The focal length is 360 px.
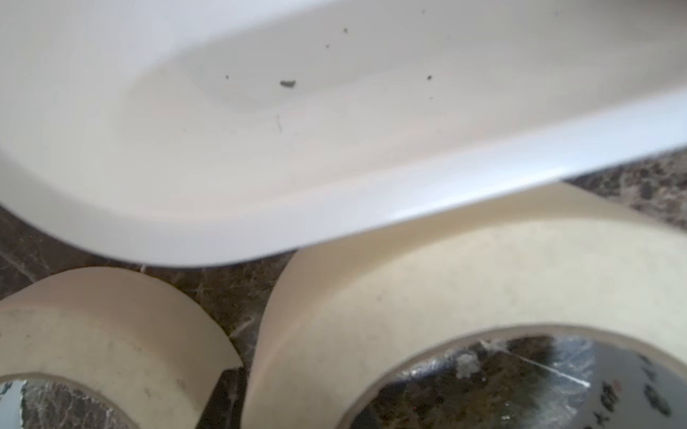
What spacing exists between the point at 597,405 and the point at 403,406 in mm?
57

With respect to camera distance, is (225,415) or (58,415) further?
(58,415)

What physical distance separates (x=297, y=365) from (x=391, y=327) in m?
0.02

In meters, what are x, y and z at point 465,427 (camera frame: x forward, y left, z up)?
(0.145, -0.042, -0.071)

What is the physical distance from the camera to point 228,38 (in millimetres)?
113

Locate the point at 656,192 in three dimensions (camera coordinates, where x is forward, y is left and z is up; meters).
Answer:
(0.136, -0.101, 0.008)

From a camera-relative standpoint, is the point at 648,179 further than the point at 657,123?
Yes

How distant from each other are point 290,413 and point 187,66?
0.10 metres

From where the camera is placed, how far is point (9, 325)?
0.09 meters

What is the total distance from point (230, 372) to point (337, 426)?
0.03 meters

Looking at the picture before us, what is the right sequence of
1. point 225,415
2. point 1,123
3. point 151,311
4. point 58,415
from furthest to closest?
point 58,415
point 151,311
point 225,415
point 1,123

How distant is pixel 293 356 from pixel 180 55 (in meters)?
0.10

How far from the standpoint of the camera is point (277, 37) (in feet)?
0.37

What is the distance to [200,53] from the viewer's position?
0.11 metres

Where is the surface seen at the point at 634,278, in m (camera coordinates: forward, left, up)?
(0.067, -0.045, -0.009)

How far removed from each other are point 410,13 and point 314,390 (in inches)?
4.17

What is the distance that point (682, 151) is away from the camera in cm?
13.5

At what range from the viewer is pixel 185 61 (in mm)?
111

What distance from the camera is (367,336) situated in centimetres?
6.6

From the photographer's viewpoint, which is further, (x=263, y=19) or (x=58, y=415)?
(x=58, y=415)

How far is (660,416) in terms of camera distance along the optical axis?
0.10 metres

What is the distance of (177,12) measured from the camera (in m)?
0.11

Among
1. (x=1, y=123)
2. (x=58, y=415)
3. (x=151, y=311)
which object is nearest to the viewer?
(x=1, y=123)
